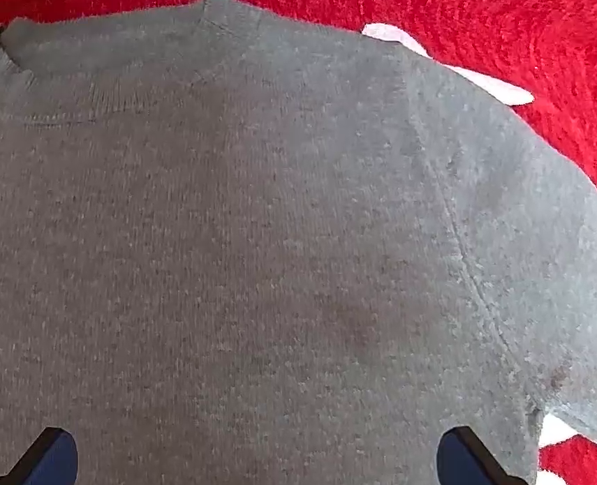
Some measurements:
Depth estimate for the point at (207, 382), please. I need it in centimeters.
about 13.9 cm

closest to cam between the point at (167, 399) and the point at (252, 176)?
the point at (167, 399)

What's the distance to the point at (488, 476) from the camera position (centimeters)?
about 7.6 cm

